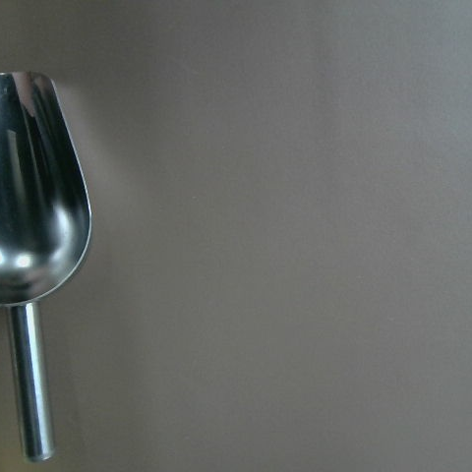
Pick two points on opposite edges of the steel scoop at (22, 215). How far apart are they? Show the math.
Actual size ≈ 22.5 cm
Edges: (22, 73), (22, 443)
Size in the image = 443 − 73 = 370 px
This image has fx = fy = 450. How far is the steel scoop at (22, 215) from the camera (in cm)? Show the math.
Depth = focal length × actual size ÷ size in the image = 450 × 22.5 ÷ 370 = 27.4 cm
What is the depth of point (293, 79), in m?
0.309
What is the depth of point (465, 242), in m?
0.336
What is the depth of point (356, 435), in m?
0.345
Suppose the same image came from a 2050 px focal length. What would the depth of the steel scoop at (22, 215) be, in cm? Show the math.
Depth = focal length × actual size ÷ size in the image = 2050 × 22.5 ÷ 370 = 124.7 cm
